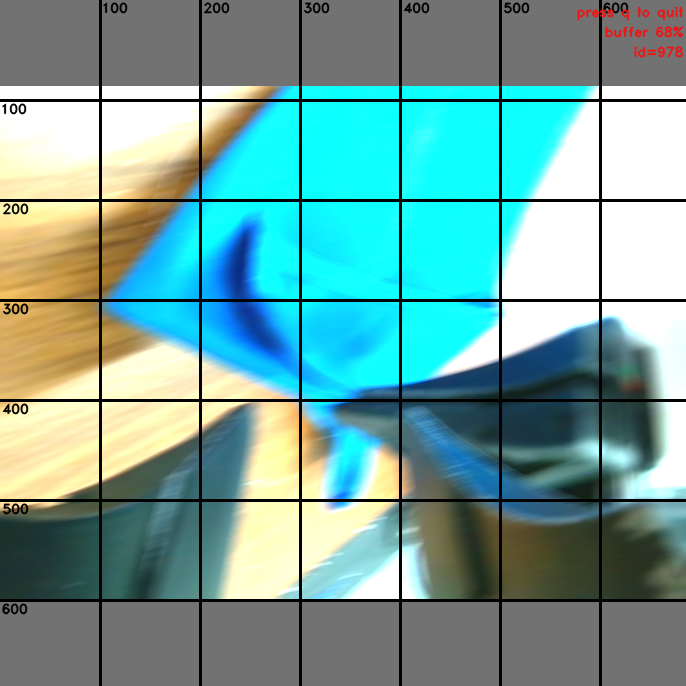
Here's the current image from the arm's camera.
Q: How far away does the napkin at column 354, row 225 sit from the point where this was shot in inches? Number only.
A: 8.1
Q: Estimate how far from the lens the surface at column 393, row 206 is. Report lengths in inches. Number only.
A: 8.6
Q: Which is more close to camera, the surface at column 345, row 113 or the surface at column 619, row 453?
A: surface at column 619, row 453
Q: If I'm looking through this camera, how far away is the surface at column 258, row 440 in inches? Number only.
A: 9.3
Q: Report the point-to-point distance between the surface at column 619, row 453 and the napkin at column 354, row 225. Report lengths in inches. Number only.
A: 5.7
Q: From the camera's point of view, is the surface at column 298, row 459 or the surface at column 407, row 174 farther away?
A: surface at column 298, row 459
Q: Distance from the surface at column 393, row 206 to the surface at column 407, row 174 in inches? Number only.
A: 0.7
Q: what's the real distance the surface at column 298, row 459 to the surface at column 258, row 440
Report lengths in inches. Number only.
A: 1.8
